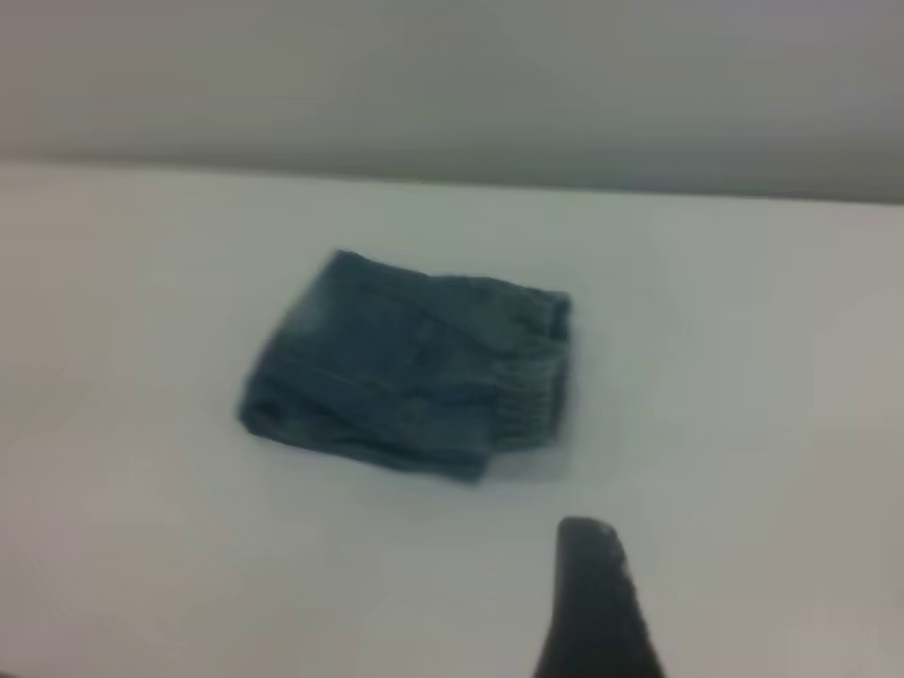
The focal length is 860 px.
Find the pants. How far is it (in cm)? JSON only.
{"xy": [397, 366], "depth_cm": 65.9}
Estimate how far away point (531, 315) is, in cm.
67.1
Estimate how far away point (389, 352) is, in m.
0.670
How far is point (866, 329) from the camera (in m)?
0.678
